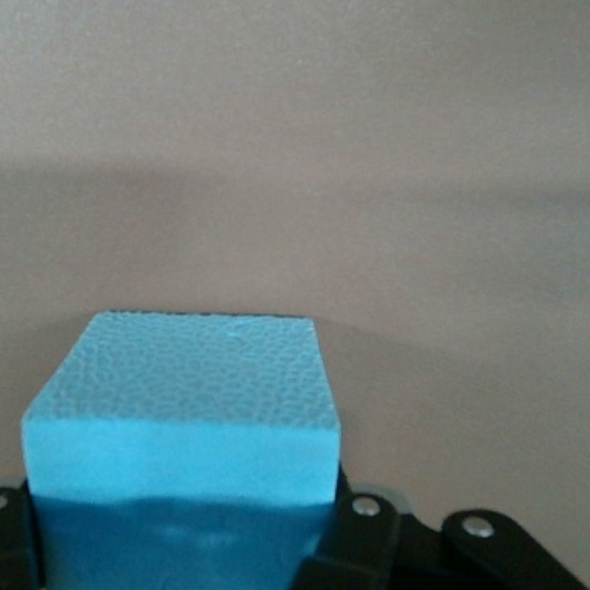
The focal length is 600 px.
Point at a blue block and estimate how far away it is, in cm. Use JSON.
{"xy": [184, 431], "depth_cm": 10.6}
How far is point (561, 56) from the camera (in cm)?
14.6
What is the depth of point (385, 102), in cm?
14.9
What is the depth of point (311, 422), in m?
0.11
